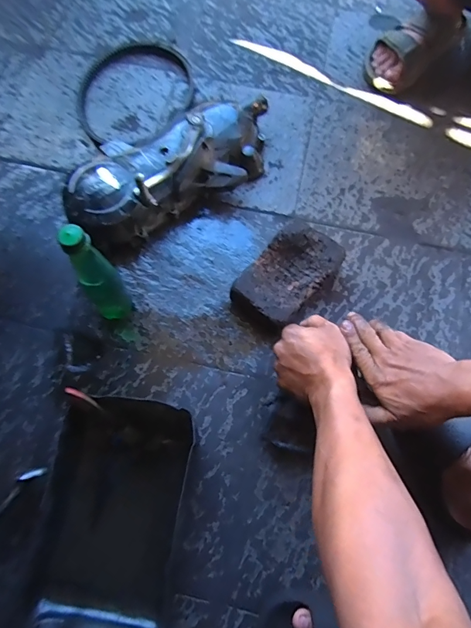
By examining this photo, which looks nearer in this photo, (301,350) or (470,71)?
(301,350)

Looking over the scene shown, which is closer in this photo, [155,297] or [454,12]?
[155,297]

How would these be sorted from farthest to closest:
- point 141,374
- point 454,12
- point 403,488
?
point 454,12 > point 141,374 > point 403,488

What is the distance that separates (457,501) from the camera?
48.8 cm

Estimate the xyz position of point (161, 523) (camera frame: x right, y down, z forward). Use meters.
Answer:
(-0.110, 0.310, 0.586)

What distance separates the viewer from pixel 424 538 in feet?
0.967

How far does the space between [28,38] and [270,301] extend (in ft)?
2.599

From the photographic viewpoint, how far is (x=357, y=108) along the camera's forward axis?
79.7 centimetres

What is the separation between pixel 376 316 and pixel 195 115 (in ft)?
1.482

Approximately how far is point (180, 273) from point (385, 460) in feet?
1.438

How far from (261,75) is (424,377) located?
706 mm

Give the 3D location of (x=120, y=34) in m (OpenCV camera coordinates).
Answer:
(-0.250, -0.607, 0.858)

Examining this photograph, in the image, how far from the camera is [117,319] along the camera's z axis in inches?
25.28

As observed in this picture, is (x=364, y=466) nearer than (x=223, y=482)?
Yes

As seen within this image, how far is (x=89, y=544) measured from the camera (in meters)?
0.532

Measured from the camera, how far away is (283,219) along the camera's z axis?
28.08 inches

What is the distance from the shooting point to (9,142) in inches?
29.56

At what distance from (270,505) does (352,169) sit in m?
0.599

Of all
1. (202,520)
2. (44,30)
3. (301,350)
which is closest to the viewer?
(301,350)

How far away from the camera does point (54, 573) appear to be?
1.614 ft

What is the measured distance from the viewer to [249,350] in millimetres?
627

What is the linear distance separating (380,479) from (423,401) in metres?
0.135

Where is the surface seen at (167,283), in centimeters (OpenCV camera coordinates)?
(-11.4, -5.1, 66.4)
